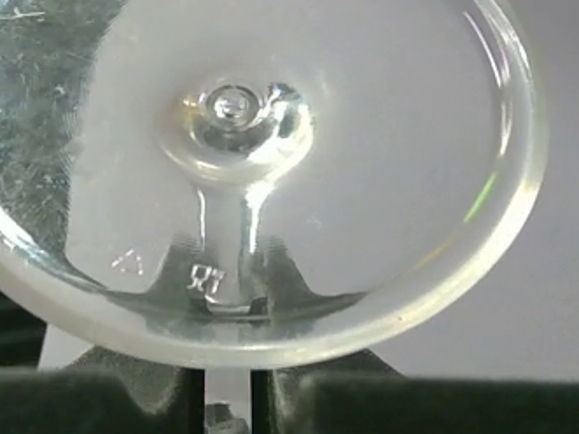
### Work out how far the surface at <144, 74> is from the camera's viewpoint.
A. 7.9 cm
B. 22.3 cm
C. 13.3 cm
A

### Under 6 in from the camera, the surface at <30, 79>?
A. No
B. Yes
B

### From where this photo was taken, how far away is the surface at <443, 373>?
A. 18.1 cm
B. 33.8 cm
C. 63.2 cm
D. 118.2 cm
C

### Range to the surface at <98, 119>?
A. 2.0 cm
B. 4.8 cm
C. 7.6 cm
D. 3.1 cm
C

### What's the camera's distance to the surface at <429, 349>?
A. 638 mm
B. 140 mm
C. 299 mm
A

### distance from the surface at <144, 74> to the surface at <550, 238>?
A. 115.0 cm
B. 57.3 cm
B

